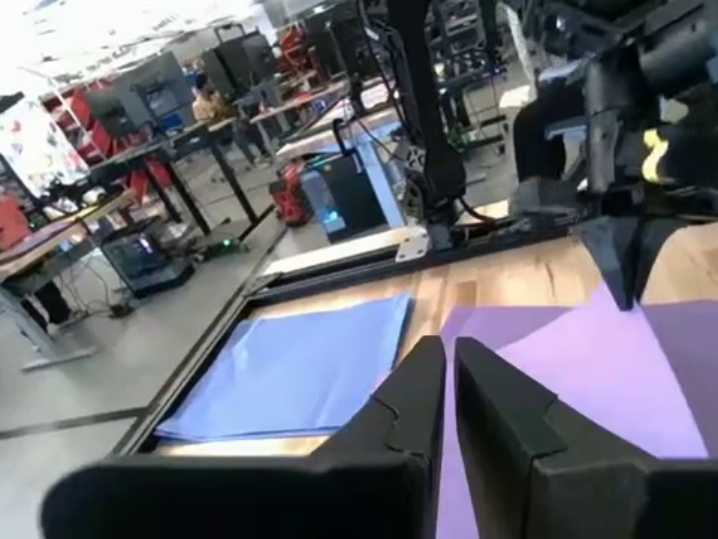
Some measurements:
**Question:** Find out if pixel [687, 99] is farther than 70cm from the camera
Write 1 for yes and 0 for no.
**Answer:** 0

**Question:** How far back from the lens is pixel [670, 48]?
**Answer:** About 31.8cm.

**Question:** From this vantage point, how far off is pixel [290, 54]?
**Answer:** About 439.1cm.

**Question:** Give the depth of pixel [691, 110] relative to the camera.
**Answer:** About 33.7cm.

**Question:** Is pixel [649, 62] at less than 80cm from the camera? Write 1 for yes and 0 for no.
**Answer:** 1

